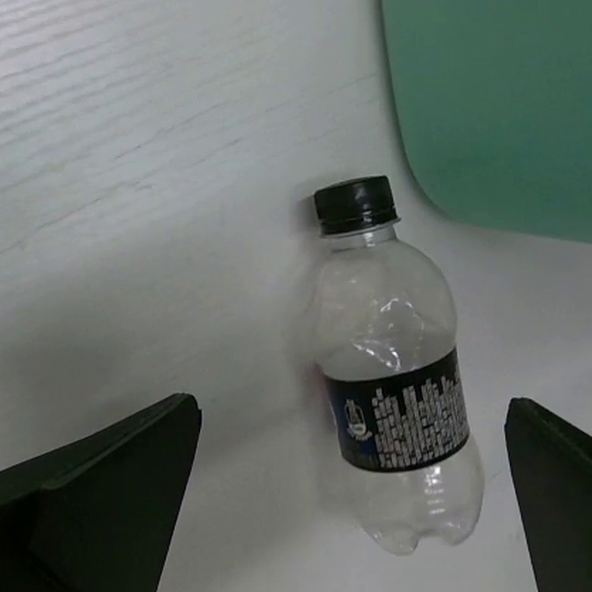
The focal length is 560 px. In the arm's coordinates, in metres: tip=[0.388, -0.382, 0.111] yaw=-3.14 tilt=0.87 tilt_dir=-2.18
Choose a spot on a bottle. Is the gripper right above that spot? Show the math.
Bottle: at (393, 391)
Where the gripper would land: (226, 347)
Error right in the picture: about 0.045 m
Error up in the picture: about -0.013 m
Picture right, in the arm's axes = (cos(yaw), sin(yaw)) = (cos(-3.14), sin(-3.14)) = (-1.000, -0.002)
Picture up, in the arm's axes = (-sin(yaw), cos(yaw)) = (0.002, -1.000)
Move = error right * picture right + error up * picture up = 0.045 * (-1.000, -0.002) + (-0.013) * (0.002, -1.000) = (-0.045, 0.013) m
New position = tip + move = (0.388, -0.382) + (-0.045, 0.013) = (0.343, -0.369) m
Length of the move = sqrt((-0.045)^2 + 0.013^2) = 0.047 m
Lined up (within 0.02 m)? 0.047 >= 0.02, so no
